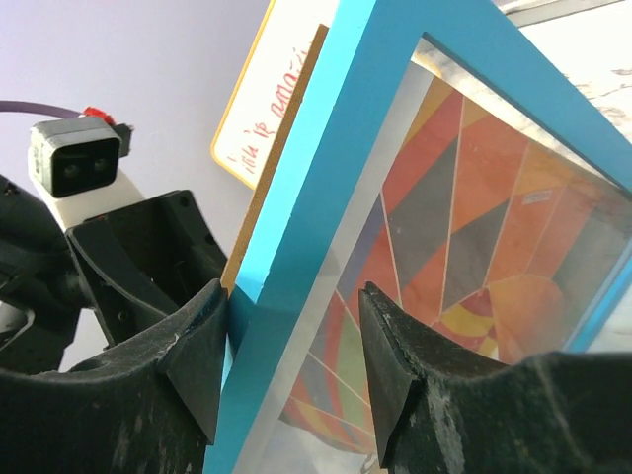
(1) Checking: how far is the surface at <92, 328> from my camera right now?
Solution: Approximately 28.8 inches.
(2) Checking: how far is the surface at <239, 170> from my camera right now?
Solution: Approximately 28.2 inches.
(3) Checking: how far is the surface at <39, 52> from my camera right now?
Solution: Approximately 23.6 inches.
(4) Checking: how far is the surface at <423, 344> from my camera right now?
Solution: Approximately 3.3 inches.
